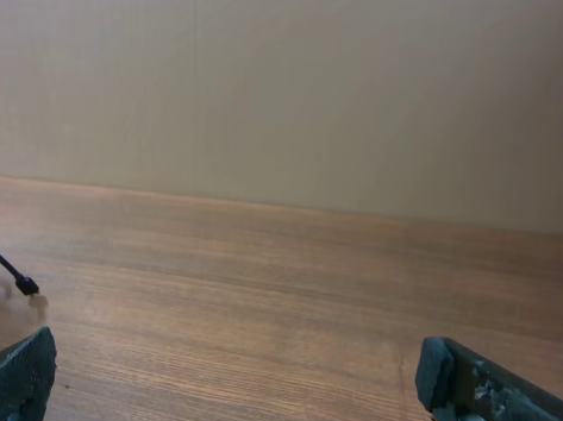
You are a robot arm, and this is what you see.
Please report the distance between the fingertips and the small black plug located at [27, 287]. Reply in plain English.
The small black plug located at [27, 287] is 15 in away.

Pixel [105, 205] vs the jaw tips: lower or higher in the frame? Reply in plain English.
In the frame, pixel [105, 205] appears higher than the jaw tips.

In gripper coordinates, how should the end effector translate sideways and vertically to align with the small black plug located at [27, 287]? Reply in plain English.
To center the small black plug located at [27, 287] on the tool axis, the gripper moves 9 in left and 7 in down.

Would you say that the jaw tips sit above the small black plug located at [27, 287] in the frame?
No.

